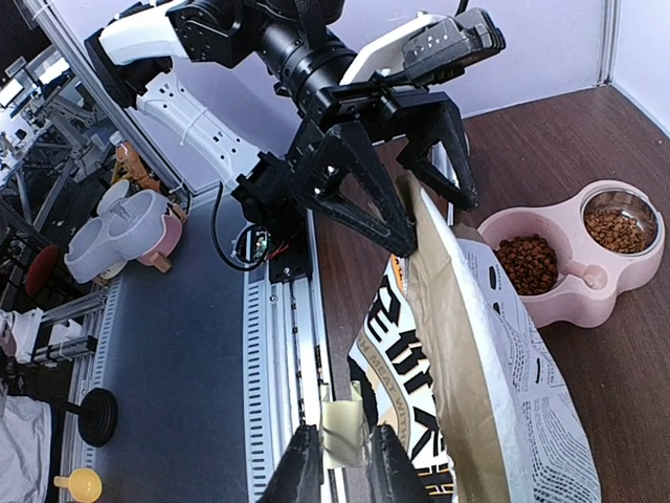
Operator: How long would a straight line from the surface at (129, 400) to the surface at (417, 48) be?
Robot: 63.8cm
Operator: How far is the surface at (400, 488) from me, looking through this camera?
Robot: 6.0cm
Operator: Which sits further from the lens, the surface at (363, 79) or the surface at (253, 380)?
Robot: The surface at (253, 380)
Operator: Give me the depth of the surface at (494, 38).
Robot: 14.5cm
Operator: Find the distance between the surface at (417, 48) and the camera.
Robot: 16.9cm
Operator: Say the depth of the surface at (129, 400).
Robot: 49.8cm
